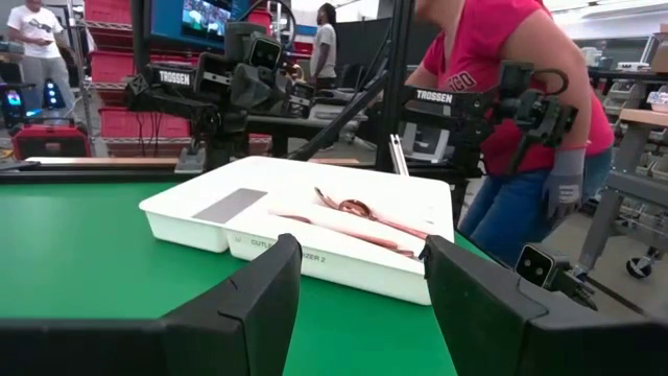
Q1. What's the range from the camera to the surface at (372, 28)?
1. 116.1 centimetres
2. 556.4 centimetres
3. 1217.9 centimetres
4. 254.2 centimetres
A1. 4. 254.2 centimetres

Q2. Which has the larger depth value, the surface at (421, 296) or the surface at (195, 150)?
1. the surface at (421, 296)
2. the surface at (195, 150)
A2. 2. the surface at (195, 150)

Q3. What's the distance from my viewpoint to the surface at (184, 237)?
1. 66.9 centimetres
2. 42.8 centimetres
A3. 2. 42.8 centimetres

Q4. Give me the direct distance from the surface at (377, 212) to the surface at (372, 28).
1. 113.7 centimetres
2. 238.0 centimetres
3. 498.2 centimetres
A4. 2. 238.0 centimetres

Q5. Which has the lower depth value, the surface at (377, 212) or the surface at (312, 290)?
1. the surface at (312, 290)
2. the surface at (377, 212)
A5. 1. the surface at (312, 290)

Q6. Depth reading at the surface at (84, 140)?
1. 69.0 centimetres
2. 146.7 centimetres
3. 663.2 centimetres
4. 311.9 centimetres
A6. 4. 311.9 centimetres

